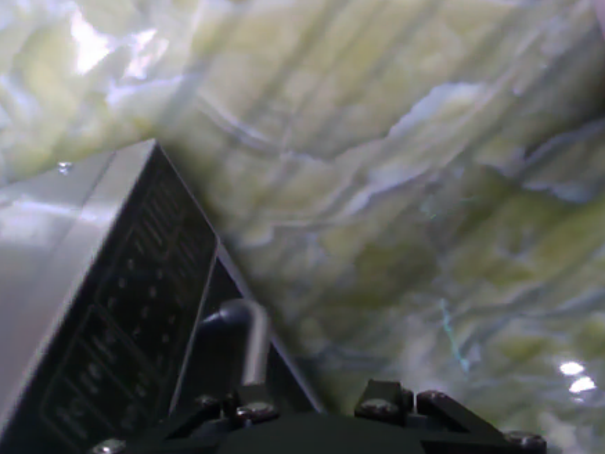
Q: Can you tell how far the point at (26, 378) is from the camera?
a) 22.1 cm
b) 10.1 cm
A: a)
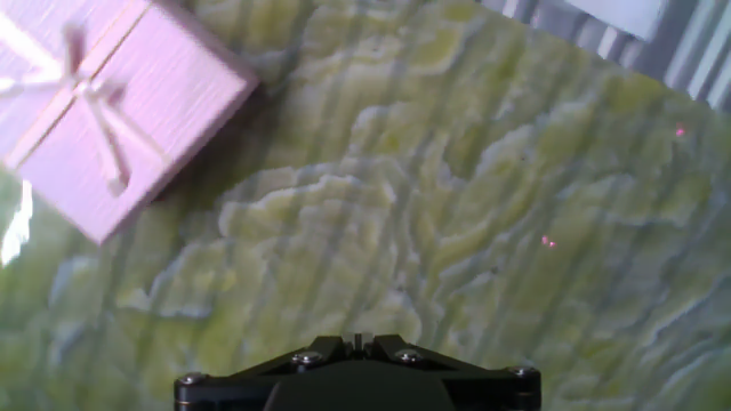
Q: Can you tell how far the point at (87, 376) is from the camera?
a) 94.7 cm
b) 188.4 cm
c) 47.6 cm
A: c)
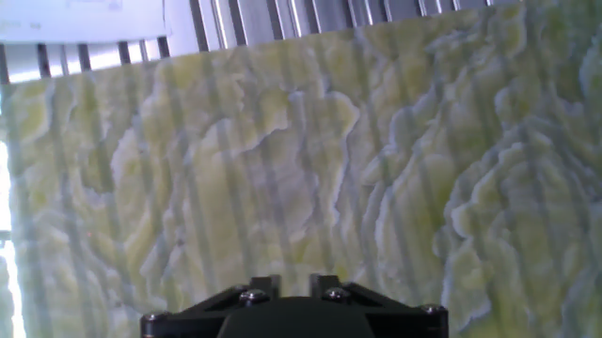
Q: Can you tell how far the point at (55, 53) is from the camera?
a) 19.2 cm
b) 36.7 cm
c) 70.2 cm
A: b)
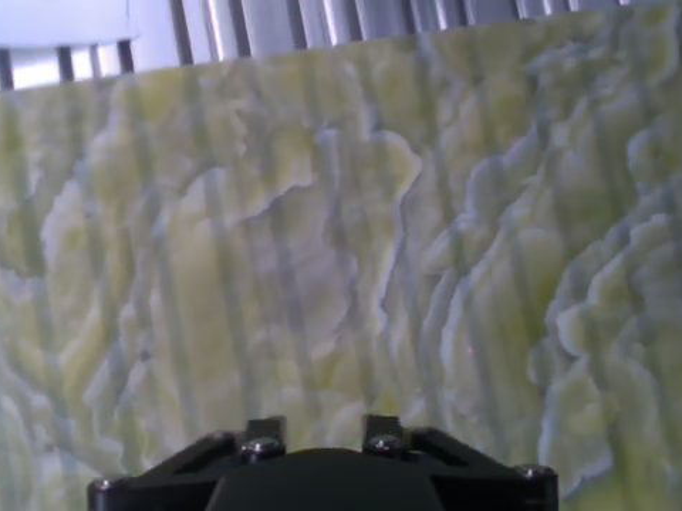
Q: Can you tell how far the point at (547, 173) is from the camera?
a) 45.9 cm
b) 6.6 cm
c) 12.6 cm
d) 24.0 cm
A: a)
